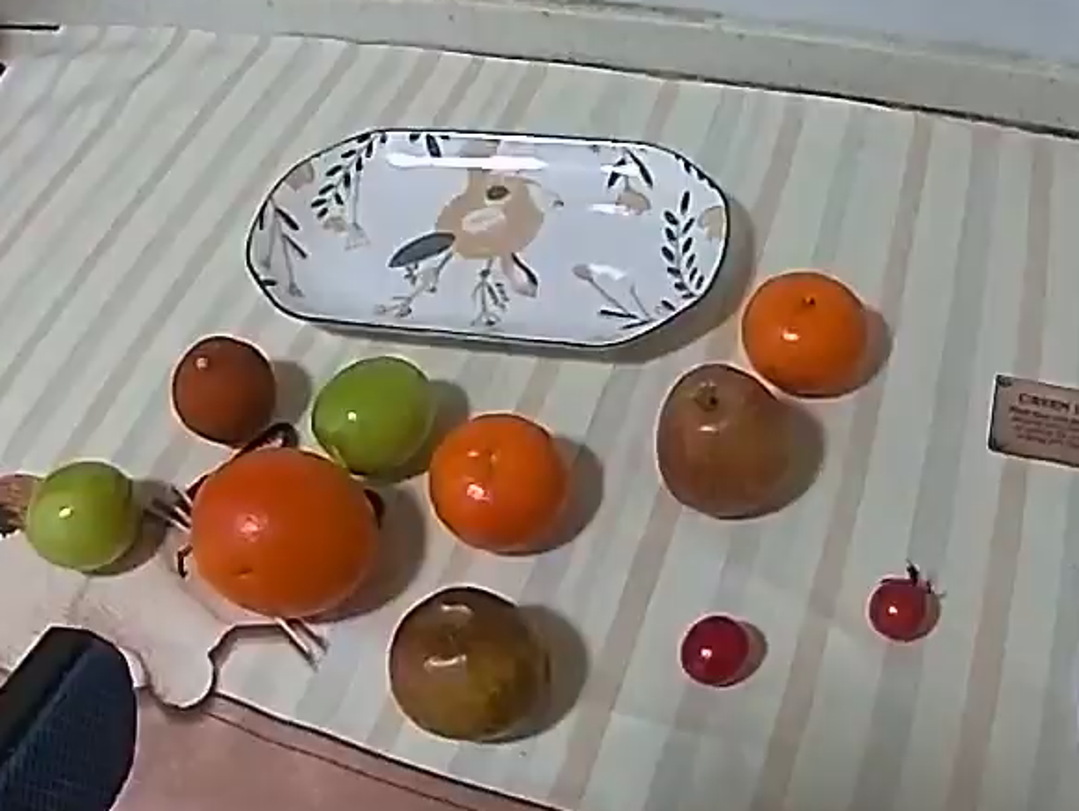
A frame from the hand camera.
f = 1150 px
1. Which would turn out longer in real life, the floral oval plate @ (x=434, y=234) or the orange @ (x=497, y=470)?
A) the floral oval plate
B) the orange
A
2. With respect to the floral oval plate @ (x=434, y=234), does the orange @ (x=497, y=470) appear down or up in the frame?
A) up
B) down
B
